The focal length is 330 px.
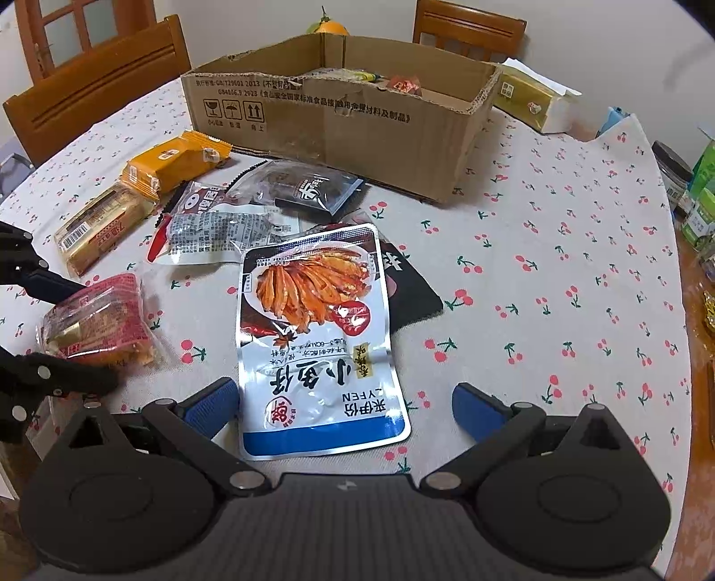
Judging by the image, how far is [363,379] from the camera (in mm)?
145

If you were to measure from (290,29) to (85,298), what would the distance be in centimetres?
155.8

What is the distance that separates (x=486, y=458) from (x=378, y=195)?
0.205 meters

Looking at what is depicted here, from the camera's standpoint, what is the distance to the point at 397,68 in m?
0.353

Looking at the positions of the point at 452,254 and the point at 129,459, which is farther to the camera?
the point at 452,254

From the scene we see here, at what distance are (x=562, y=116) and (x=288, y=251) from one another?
421 mm

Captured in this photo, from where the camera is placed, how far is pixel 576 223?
0.764 feet

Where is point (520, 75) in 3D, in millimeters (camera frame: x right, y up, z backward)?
(237, 313, -322)

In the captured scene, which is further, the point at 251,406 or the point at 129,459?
the point at 251,406

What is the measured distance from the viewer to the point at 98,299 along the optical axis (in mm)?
152

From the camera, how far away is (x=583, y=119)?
413 millimetres

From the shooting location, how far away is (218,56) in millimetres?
1343

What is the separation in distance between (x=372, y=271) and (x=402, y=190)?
102 mm

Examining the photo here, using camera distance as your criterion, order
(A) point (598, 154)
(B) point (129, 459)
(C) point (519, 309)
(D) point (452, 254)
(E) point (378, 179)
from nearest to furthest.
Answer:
(B) point (129, 459), (C) point (519, 309), (D) point (452, 254), (E) point (378, 179), (A) point (598, 154)

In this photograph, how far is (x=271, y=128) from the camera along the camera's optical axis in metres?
0.234

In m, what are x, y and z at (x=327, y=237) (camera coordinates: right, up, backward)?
(-0.010, 0.037, -0.178)

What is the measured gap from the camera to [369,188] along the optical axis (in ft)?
0.775

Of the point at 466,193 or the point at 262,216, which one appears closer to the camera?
the point at 262,216

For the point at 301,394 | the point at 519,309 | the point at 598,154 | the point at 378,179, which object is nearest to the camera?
the point at 301,394

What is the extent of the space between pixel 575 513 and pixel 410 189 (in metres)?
0.224

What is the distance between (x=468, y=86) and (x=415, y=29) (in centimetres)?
87.5

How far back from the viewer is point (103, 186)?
0.253 meters

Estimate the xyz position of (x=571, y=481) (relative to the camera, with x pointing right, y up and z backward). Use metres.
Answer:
(0.043, -0.033, -0.046)
